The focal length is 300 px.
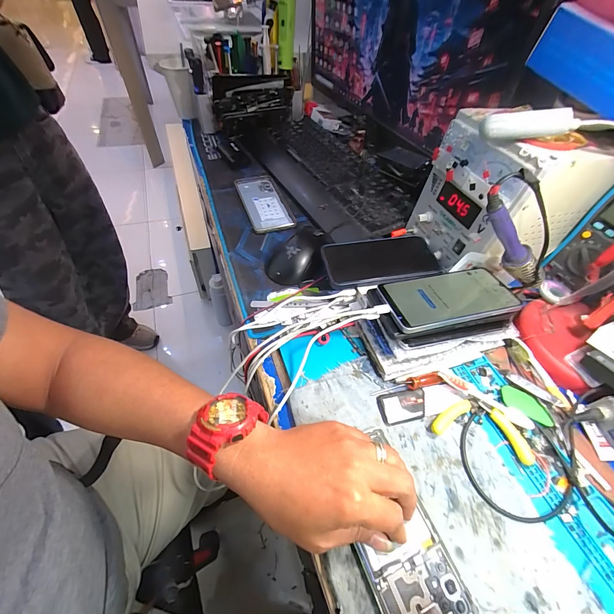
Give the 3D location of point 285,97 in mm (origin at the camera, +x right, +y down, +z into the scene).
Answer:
(-50, -490, 706)

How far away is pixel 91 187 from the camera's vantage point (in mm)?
872

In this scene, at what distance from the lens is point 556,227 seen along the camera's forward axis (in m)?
0.412

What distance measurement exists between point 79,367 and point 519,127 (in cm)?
49.8

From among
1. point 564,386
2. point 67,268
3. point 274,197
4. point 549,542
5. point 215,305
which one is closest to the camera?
point 549,542

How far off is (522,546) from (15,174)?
41.60 inches

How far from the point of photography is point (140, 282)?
1541 mm

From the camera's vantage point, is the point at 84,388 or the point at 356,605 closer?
the point at 356,605

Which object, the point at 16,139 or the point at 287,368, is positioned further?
the point at 16,139

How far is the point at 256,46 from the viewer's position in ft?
2.286

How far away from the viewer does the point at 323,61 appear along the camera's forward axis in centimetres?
75.3

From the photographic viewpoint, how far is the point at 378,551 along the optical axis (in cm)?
25.3

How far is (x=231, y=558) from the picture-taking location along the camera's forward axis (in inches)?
33.75

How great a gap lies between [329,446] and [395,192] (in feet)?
1.590

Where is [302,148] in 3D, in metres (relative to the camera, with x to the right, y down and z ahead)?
(-0.010, -0.348, 0.665)

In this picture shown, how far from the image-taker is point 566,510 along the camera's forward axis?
0.933ft

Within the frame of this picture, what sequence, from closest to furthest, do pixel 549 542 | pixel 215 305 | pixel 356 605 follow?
pixel 356 605 → pixel 549 542 → pixel 215 305

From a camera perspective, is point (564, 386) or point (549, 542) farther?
point (564, 386)

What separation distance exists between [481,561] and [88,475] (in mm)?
444

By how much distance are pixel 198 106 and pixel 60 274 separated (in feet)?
1.855

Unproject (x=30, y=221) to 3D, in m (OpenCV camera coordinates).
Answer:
(-0.649, -0.200, 0.708)

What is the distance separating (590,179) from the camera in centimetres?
35.4

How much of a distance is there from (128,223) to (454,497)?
2.137 metres
